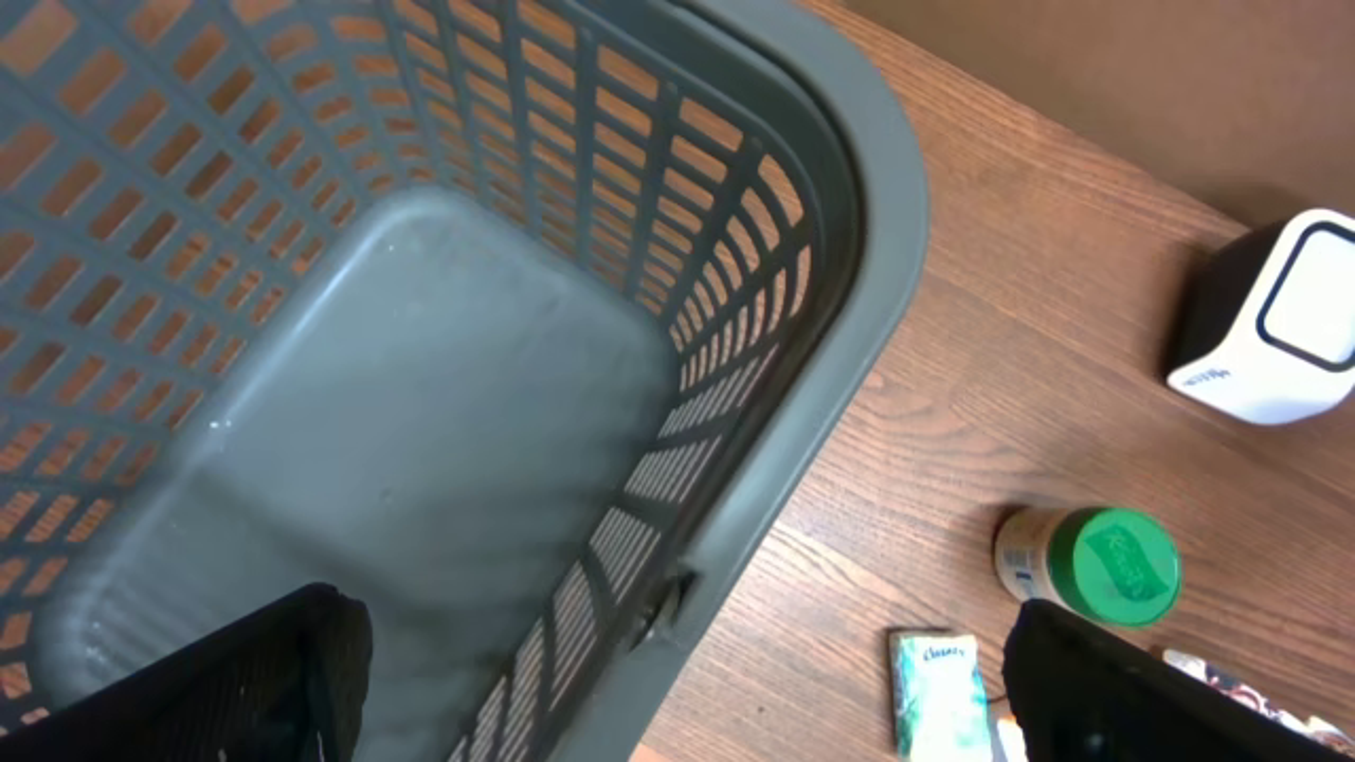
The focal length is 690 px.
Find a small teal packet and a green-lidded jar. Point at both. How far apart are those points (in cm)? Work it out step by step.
Small teal packet: pixel (934, 659), depth ≈ 42.0 cm
Green-lidded jar: pixel (1089, 557), depth ≈ 38.3 cm
Gap in the image plane ≈ 10.3 cm
Depth gap = 42.0 - 38.3 = 3.7 cm
Straight-line distance = √(gap in the image plane² + depth gap²) = √(10.3² + 3.7²) = 10.9 cm
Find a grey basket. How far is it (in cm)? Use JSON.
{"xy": [462, 257], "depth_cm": 43.6}
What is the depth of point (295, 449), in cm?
40.6
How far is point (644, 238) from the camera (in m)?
0.349
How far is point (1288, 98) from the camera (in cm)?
44.1
